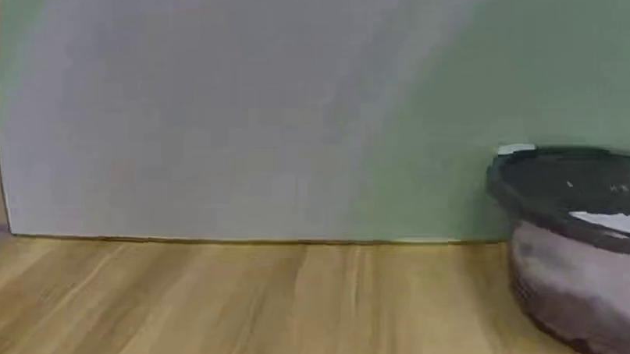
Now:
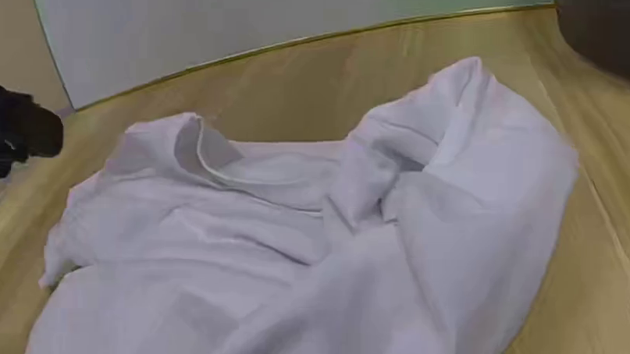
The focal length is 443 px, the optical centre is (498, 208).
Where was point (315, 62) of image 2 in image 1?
[264, 276]
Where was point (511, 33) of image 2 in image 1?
[458, 274]
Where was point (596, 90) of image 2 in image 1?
out of view
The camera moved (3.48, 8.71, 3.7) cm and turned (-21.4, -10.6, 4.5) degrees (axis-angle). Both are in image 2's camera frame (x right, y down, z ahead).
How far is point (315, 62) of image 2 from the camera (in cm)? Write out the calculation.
In image 1: (264, 276)
Lens distortion: too large to triangulate
Depth ≈ 49.6 cm
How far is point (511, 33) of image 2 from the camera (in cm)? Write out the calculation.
In image 1: (458, 274)
Lens distortion: too large to triangulate
Depth ≈ 50.9 cm
